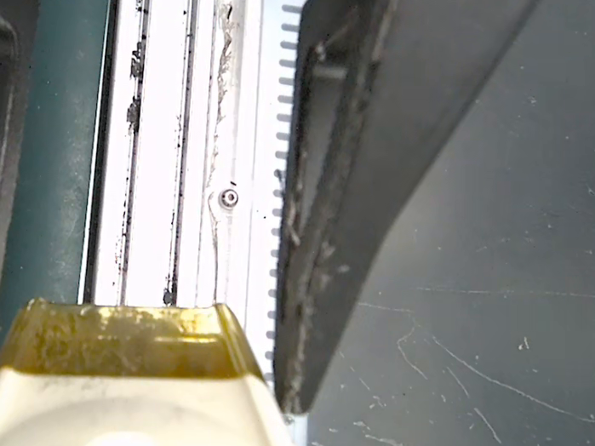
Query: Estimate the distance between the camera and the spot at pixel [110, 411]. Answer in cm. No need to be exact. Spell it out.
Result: Seven centimetres.
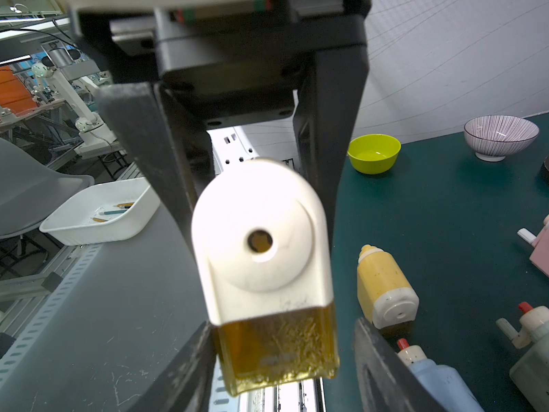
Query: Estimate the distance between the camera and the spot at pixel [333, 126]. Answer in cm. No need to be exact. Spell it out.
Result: Eight centimetres.
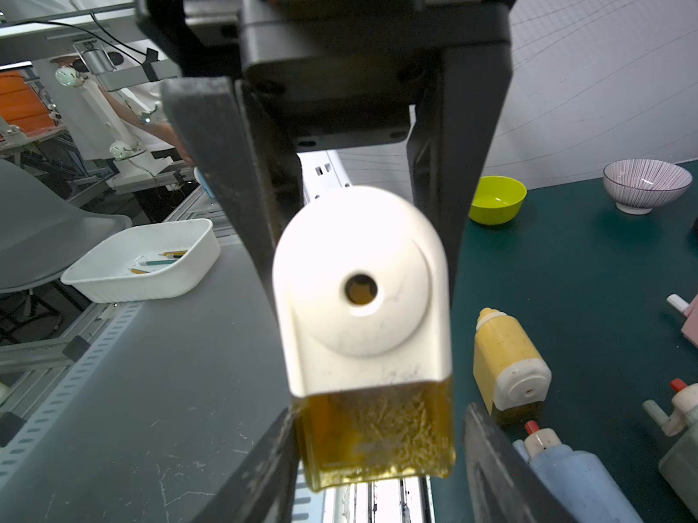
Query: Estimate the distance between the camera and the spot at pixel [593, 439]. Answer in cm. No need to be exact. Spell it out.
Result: Twenty-six centimetres.
